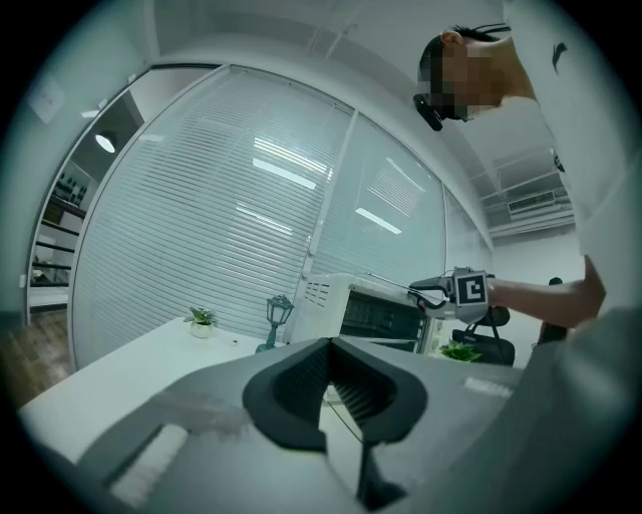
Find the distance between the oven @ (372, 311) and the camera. 0.582 metres or so.
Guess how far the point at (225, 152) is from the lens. The camera is 0.517 metres from the point at (225, 152).
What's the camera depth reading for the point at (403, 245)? That's 0.819 metres.
